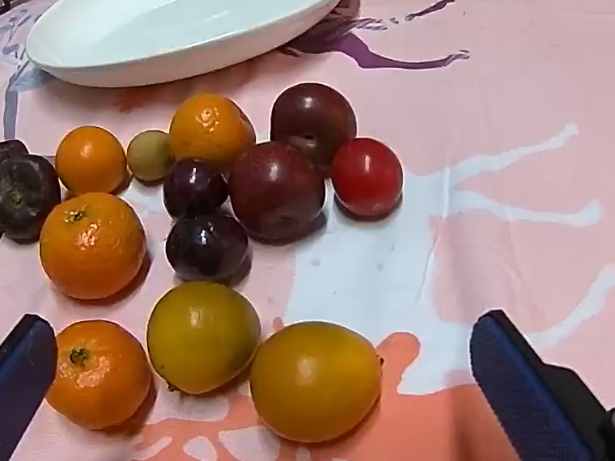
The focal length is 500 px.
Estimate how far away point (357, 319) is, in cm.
16.9
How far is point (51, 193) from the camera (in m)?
0.23
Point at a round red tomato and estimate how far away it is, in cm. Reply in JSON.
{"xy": [364, 167], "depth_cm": 19.2}
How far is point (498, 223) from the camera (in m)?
0.18
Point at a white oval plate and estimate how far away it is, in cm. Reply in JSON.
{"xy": [202, 6], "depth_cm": 39.0}
